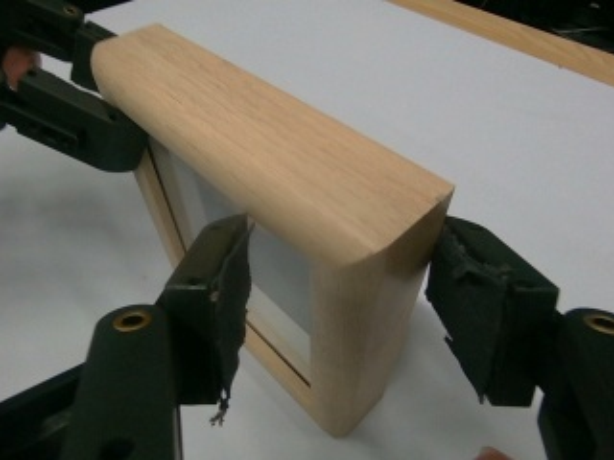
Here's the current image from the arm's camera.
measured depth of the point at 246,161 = 0.085 metres
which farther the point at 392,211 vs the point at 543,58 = The point at 543,58
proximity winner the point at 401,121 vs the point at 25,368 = The point at 25,368
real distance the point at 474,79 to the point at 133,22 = 0.346 metres
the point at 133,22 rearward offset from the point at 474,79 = 0.094 metres
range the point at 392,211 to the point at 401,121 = 0.245 metres
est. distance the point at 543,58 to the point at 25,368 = 0.471 metres
